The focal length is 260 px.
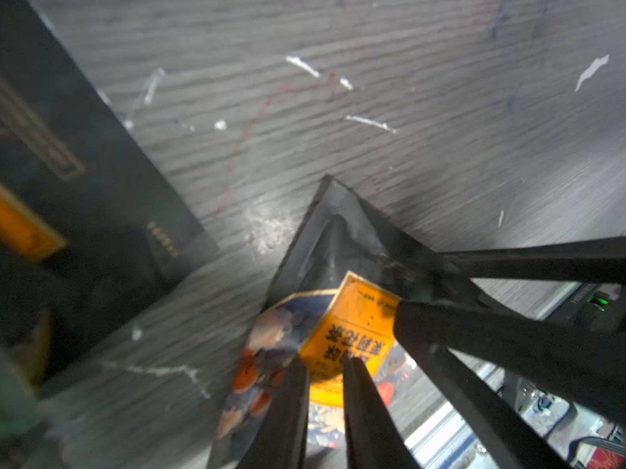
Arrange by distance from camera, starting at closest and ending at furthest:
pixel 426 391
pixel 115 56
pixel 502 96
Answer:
pixel 115 56, pixel 502 96, pixel 426 391

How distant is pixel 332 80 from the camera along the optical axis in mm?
70

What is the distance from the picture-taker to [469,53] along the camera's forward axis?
89mm

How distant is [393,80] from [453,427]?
20.7 centimetres

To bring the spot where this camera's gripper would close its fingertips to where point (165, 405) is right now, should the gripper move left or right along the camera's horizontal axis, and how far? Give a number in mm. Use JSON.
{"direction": "left", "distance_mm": 44}

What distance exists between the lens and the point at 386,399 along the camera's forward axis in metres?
0.125

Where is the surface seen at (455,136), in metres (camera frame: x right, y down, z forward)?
(0.055, -0.035, 0.098)

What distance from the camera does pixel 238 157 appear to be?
65 millimetres

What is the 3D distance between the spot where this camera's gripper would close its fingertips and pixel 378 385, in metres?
0.033

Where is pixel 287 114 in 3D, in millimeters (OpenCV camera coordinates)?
(-6, -29, 67)

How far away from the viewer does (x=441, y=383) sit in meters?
0.075

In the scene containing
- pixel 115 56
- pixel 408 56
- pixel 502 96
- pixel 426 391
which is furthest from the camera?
pixel 426 391

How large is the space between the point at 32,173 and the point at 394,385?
0.141 m

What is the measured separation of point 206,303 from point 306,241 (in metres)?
0.032

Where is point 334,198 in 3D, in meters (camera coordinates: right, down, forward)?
(0.007, -0.010, 0.081)

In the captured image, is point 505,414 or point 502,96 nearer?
point 505,414

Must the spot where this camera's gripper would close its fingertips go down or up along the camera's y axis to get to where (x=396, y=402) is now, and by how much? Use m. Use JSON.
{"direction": "down", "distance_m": 0.033}

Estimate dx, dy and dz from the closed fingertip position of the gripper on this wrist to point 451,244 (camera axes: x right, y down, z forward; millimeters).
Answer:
(60, -44, 21)

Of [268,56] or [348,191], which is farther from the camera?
[348,191]

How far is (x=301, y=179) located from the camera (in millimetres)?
74

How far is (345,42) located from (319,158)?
2.9cm

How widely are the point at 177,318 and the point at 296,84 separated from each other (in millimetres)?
64

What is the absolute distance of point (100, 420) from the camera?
0.228 feet

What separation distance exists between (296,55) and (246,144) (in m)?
0.024

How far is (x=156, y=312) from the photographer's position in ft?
0.221

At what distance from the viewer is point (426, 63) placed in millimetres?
82

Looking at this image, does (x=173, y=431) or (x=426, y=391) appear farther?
(x=426, y=391)
